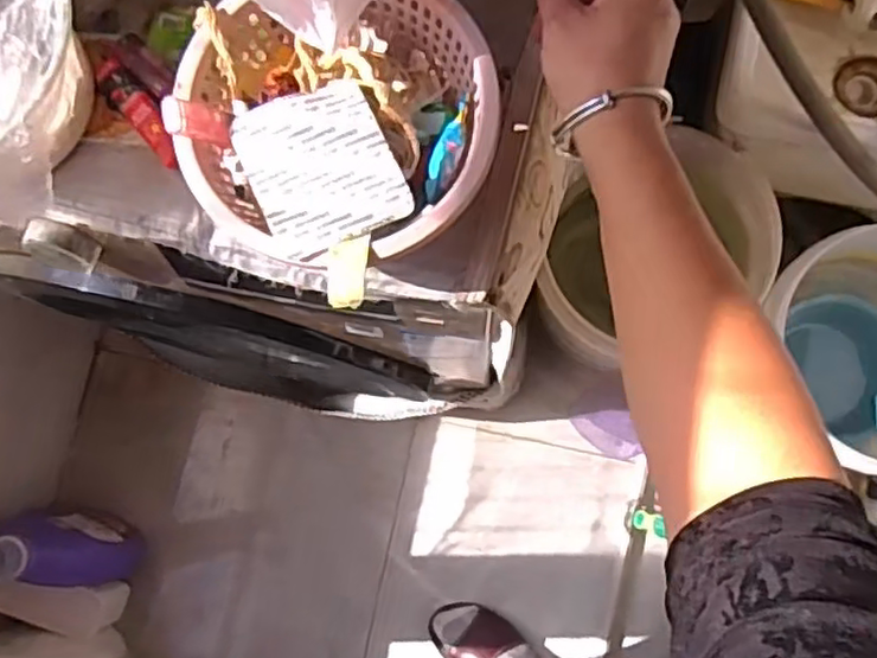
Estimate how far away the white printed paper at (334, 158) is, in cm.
40.9
